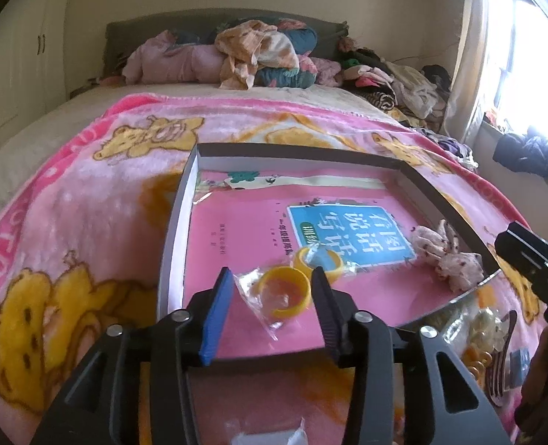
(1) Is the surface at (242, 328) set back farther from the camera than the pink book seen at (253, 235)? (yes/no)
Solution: no
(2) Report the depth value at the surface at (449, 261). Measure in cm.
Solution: 15.0 cm
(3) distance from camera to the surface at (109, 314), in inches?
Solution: 4.6 in
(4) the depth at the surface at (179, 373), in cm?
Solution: 5.0 cm
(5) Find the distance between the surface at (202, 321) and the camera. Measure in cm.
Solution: 7.5 cm
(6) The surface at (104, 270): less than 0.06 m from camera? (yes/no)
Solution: no
